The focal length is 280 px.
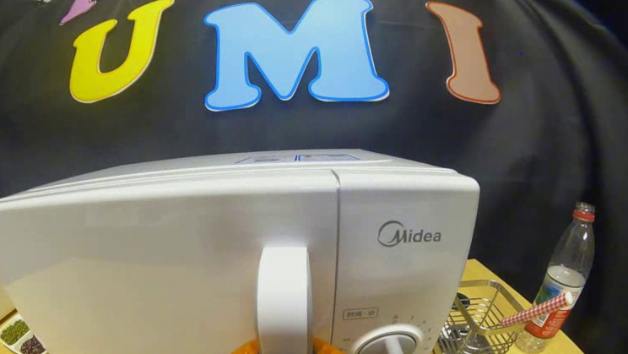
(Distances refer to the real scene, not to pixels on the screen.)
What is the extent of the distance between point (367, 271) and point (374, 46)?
0.509 m

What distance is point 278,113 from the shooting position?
0.504m

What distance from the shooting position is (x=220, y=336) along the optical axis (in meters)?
0.112

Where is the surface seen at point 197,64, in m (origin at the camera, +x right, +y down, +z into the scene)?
(-0.222, -0.277, 0.489)

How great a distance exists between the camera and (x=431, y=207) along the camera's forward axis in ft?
0.352

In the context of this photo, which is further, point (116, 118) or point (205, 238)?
point (116, 118)

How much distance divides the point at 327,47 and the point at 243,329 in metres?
0.528

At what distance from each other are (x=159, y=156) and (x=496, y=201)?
0.694 m

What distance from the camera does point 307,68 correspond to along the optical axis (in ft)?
1.607

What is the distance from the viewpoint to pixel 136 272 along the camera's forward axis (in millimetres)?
105

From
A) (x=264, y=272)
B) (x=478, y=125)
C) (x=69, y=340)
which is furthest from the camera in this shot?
(x=478, y=125)

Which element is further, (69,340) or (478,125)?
(478,125)

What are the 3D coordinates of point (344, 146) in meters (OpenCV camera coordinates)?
(0.056, -0.065, 0.503)

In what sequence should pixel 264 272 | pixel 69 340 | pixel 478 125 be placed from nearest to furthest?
1. pixel 264 272
2. pixel 69 340
3. pixel 478 125

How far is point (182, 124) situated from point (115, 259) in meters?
0.459

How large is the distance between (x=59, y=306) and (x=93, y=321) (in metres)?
0.036

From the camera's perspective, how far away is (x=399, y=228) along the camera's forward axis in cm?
10.8

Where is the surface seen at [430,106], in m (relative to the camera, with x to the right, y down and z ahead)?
(0.222, -0.165, 0.484)

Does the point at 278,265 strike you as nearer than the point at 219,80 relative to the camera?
Yes

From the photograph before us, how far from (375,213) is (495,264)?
57.3cm

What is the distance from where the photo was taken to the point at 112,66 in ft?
1.530

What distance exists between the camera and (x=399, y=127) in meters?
0.493

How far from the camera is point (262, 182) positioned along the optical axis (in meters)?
0.105
